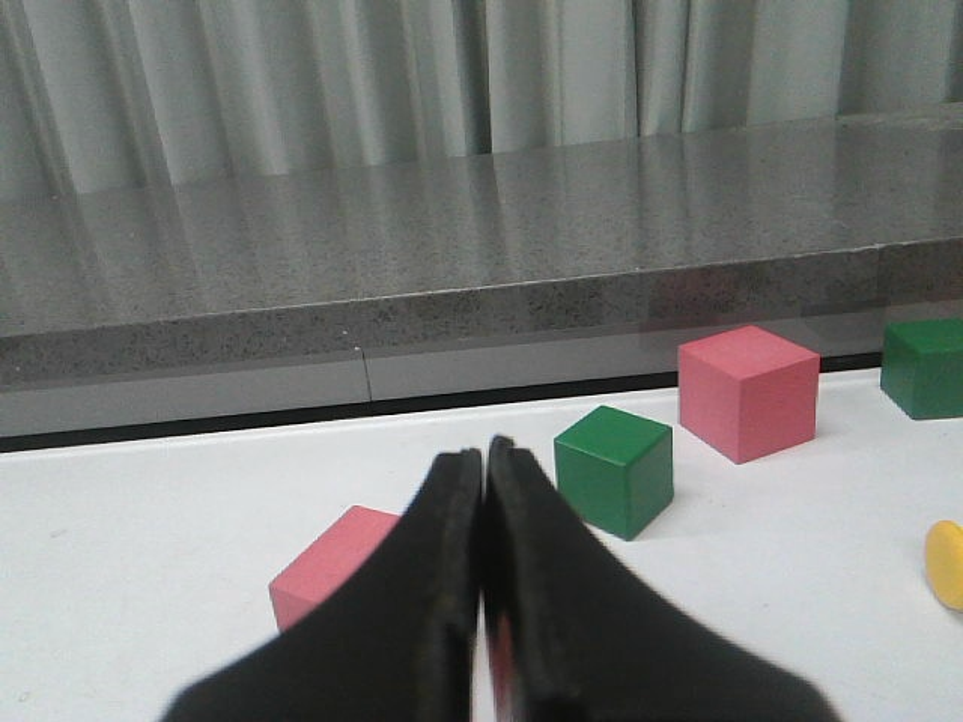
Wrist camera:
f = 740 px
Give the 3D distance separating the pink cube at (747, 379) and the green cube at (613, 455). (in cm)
10.5 cm
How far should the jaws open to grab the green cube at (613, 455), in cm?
6.5 cm
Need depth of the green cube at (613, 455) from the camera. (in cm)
39.8 cm
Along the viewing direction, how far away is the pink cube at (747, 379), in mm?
443 mm
